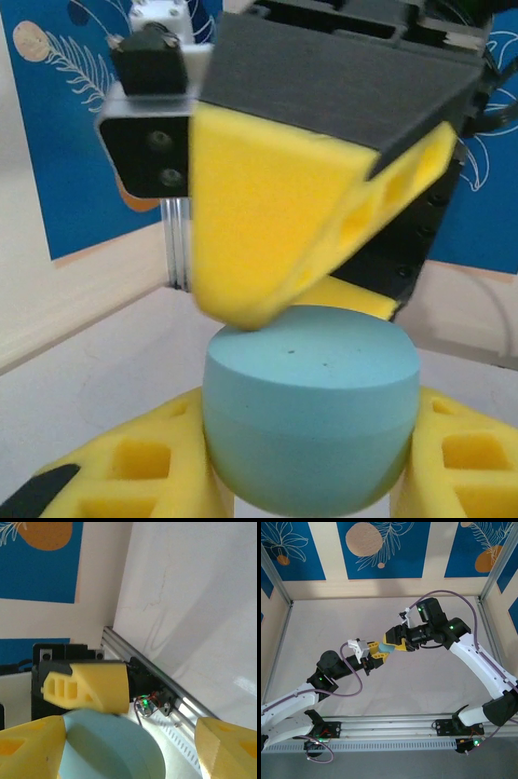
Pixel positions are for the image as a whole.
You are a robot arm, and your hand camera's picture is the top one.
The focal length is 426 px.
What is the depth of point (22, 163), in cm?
59.2
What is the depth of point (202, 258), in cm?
7.8
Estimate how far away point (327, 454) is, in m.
0.061
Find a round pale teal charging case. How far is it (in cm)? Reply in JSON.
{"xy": [310, 415], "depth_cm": 6.1}
